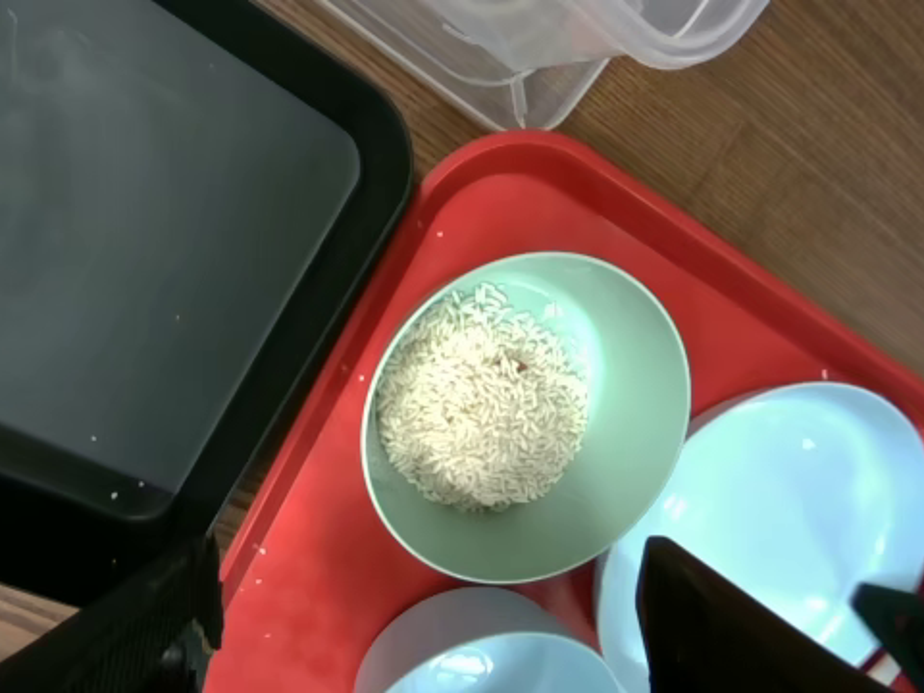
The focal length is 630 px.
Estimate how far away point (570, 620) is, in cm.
29.8
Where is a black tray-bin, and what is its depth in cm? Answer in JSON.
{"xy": [70, 230], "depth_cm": 20.2}
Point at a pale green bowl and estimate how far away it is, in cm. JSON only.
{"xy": [528, 416], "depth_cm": 24.5}
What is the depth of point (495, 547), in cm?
23.9
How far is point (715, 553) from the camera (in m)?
0.30
